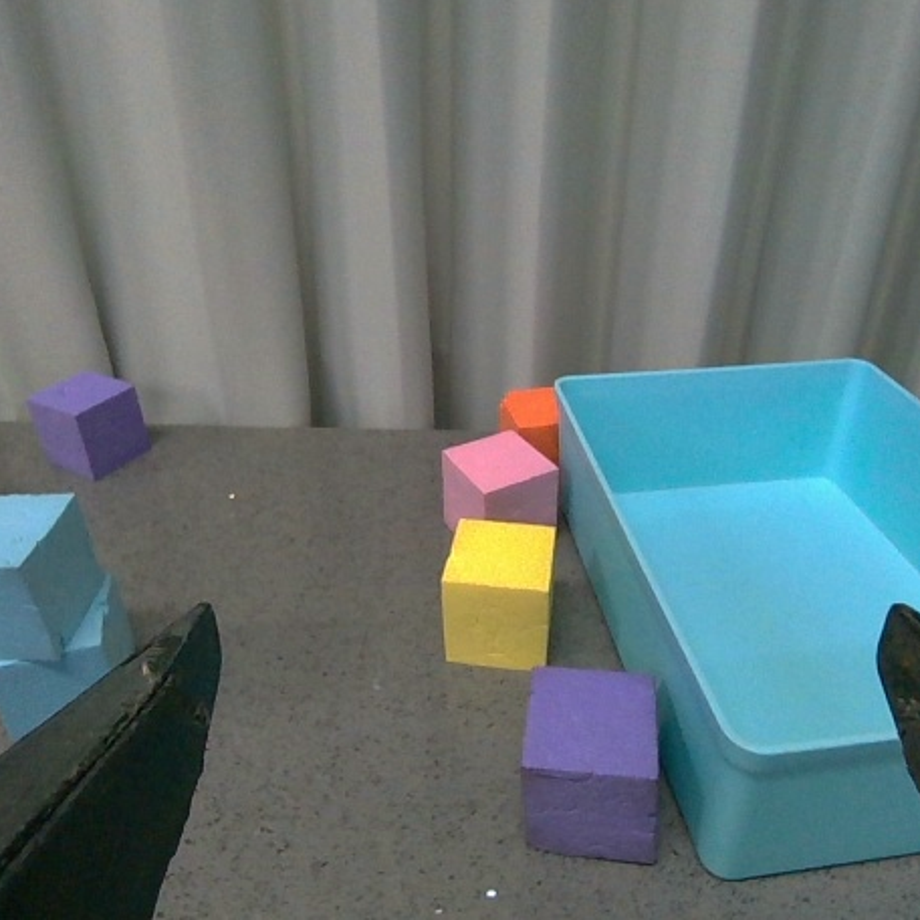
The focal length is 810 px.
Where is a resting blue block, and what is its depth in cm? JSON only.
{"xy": [7, 576], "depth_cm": 35.9}
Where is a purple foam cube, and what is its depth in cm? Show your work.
Location: (87, 416)
Endpoints: (44, 444), (139, 406)
Span in the image = sqrt((139 - 44)^2 + (444 - 406)^2) = 102 px
Real span ≈ 8.0 cm
Distance = focal length * real span / span in the image = 810 * 8.0 / 102 = 63.5 cm
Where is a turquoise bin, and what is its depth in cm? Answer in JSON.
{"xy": [755, 507], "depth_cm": 59.7}
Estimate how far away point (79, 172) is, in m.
0.624
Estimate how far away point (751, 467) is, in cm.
62.0
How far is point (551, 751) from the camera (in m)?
0.346
